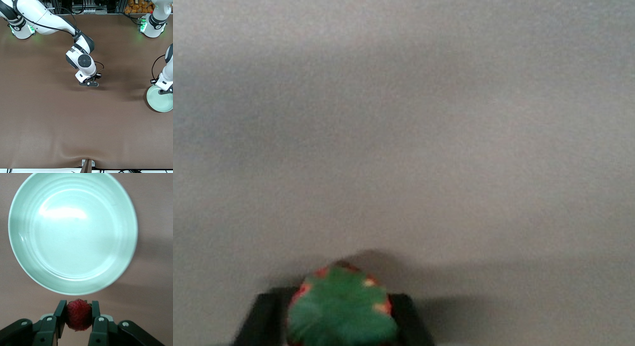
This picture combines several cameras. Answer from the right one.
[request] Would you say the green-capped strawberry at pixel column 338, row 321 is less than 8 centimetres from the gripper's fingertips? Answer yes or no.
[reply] yes
